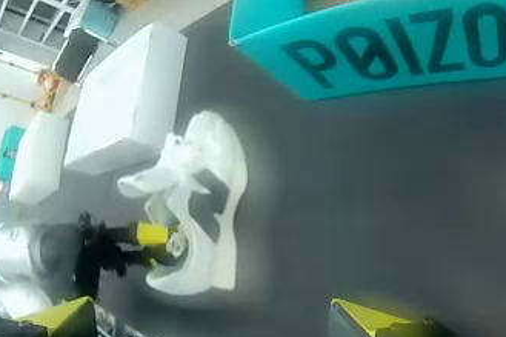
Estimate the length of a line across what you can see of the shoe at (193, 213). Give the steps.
Real span ≈ 24.2 cm
Endpoints: (170, 136), (217, 289)
Apparent span = √((217 - 170)² + (289 - 136)²) = 160 px
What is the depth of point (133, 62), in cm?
65.6
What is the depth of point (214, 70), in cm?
60.9
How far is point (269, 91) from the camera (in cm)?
49.5
